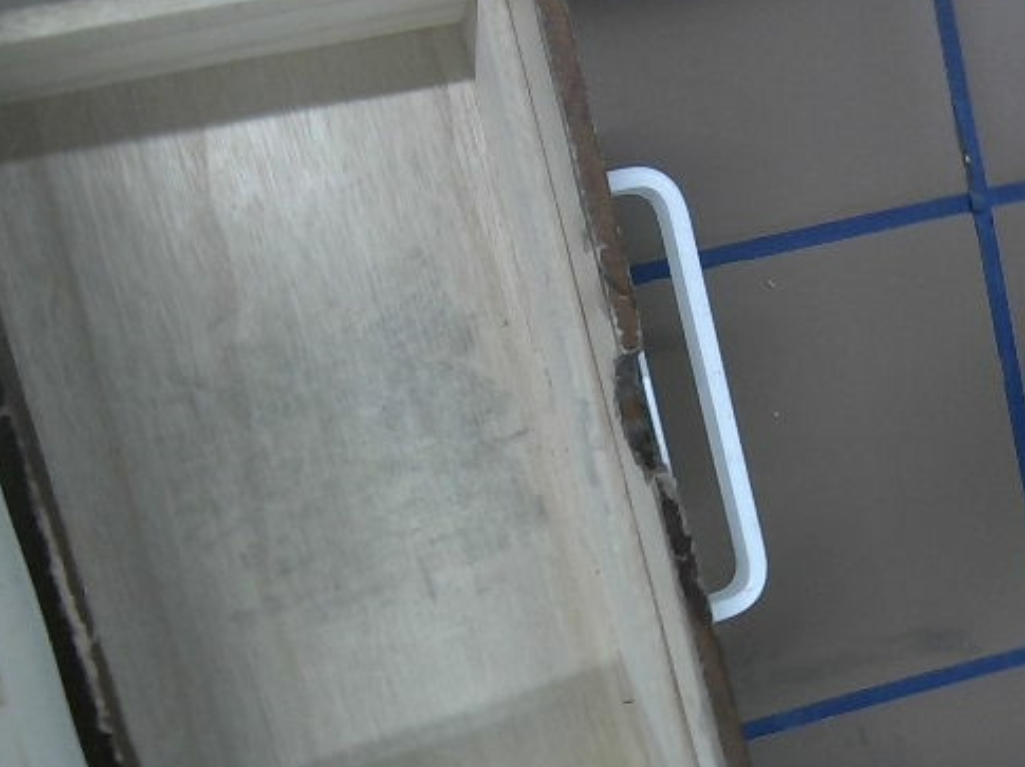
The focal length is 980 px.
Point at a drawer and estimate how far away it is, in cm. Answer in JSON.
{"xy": [299, 292], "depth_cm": 35.0}
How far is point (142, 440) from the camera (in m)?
0.343
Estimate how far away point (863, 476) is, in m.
0.500
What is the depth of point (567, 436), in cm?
36.9
